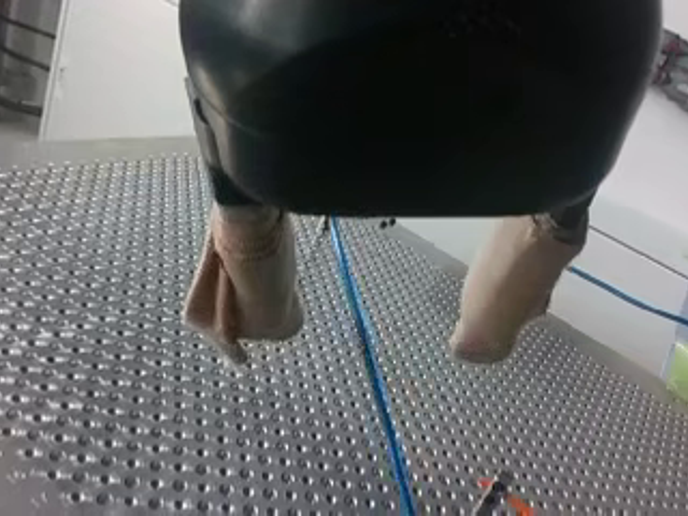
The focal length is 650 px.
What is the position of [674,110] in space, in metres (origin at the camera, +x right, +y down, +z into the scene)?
(0.563, -0.251, 1.125)

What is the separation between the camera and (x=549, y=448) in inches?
22.73

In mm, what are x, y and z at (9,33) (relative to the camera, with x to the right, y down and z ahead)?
(-1093, -734, 2172)

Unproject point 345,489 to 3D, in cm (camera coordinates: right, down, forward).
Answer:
(0.1, 15.7, 43.8)

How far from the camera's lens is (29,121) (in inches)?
91.02

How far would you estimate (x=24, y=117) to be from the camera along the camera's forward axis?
7.558 ft

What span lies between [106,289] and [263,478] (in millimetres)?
215

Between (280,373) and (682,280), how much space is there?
88.9 centimetres

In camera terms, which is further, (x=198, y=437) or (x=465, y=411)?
(x=465, y=411)

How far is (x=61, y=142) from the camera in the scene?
736mm

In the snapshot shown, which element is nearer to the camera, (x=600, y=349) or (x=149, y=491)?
(x=149, y=491)

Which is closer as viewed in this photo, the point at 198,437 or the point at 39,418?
the point at 39,418

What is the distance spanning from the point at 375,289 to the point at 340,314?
91mm

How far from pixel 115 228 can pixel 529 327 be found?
48.7 centimetres

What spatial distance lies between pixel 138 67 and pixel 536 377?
1403 mm

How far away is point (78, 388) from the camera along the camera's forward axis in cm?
42.7

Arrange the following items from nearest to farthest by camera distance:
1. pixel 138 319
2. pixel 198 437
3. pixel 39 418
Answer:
1. pixel 39 418
2. pixel 198 437
3. pixel 138 319

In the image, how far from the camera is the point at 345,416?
508mm

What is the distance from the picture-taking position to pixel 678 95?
111.0 centimetres

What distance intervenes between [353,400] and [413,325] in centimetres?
17.6

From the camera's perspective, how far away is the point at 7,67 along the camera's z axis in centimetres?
221.5

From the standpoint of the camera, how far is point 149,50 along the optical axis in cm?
167.7

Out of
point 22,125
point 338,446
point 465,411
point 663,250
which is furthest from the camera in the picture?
point 22,125
